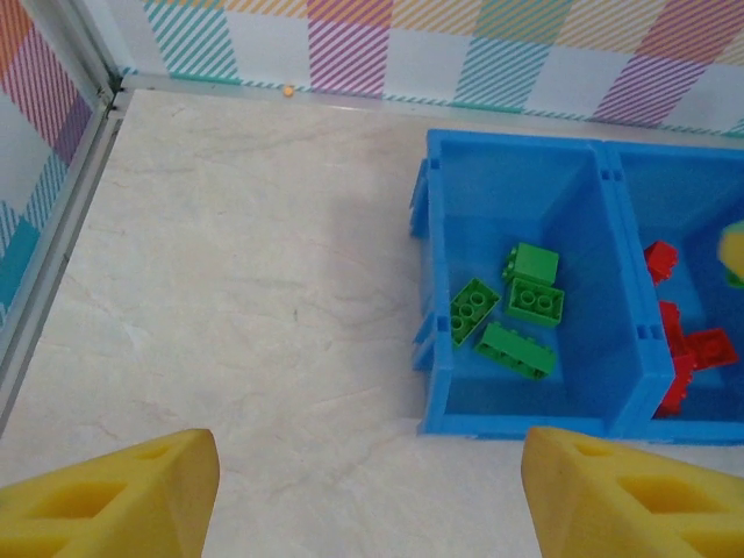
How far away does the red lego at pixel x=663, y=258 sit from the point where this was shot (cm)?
40 centimeters or so.
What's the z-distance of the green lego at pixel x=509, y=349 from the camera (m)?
About 0.39 meters.
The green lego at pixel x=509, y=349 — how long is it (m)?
That's around 0.06 meters.
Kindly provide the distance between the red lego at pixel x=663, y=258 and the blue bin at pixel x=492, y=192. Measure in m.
Somewhere around 0.16 meters.
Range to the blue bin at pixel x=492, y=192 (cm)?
Roughly 44 centimeters from the viewpoint.
